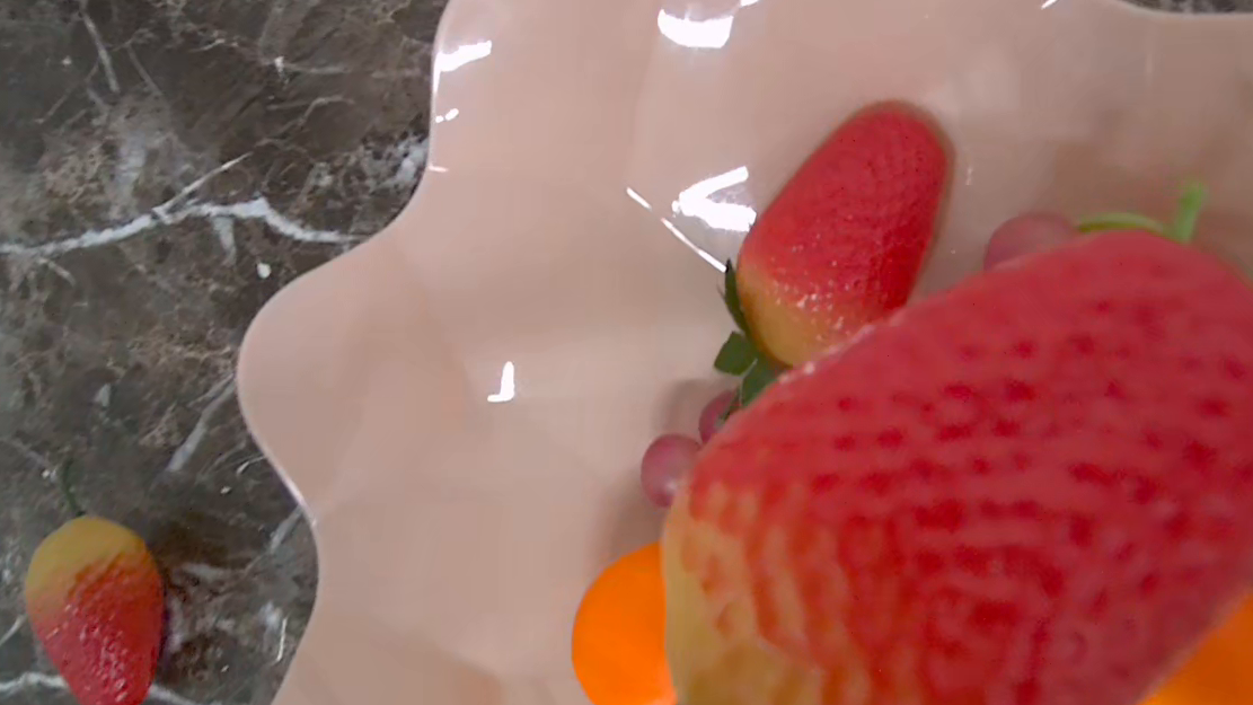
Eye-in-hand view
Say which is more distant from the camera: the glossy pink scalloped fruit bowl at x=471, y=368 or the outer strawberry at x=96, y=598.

The outer strawberry, it's more distant.

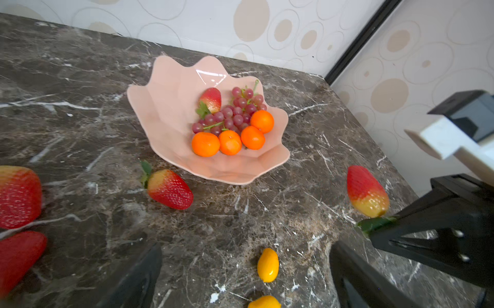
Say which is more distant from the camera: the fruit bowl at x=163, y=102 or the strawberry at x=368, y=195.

The fruit bowl, it's more distant.

